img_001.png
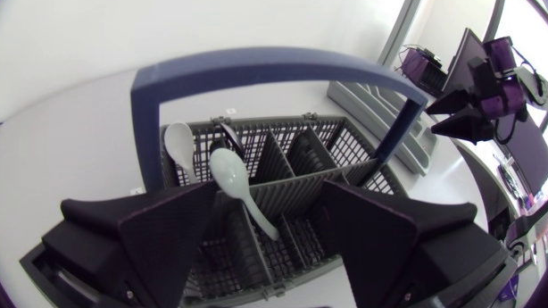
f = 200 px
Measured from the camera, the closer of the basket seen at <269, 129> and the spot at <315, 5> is the basket seen at <269, 129>.
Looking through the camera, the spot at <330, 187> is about 10.5 cm away.
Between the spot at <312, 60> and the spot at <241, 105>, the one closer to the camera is the spot at <312, 60>.
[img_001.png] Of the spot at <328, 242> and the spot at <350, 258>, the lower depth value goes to the spot at <350, 258>.
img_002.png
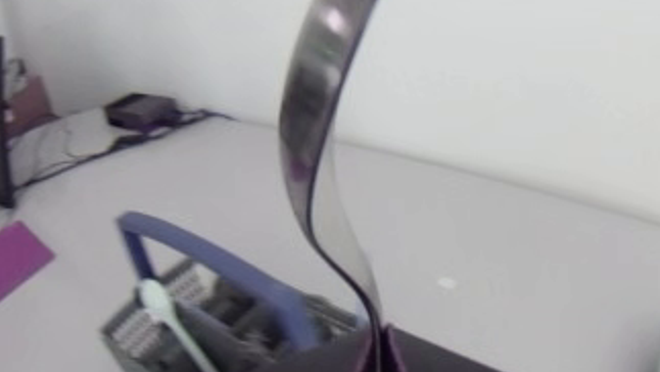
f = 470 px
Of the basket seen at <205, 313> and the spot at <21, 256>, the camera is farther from the spot at <21, 256>.
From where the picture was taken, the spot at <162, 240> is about 33.8 cm away.
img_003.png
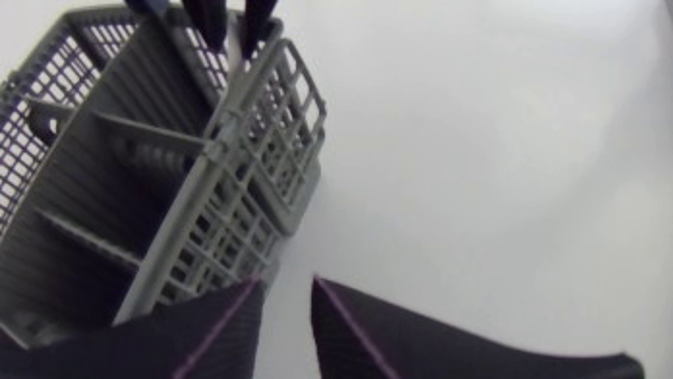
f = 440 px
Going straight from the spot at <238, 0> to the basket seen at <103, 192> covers 24.1 cm.
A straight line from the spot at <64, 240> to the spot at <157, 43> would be 10.9 cm long.
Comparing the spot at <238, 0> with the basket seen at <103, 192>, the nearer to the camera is the basket seen at <103, 192>.
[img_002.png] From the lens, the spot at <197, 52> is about 111.3 cm away.
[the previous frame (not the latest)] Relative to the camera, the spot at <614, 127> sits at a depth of 59.2 cm.
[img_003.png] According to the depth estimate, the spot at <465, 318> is 21.9 cm from the camera.
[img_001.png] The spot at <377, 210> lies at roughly 6.3 cm from the camera.
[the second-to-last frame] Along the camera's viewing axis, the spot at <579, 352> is 42.8 cm out.
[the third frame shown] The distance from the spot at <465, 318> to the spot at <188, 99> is 18.9 cm.
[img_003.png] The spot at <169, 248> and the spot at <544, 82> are 26.7 cm apart.
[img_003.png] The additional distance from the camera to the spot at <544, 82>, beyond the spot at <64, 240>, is 10.2 cm.
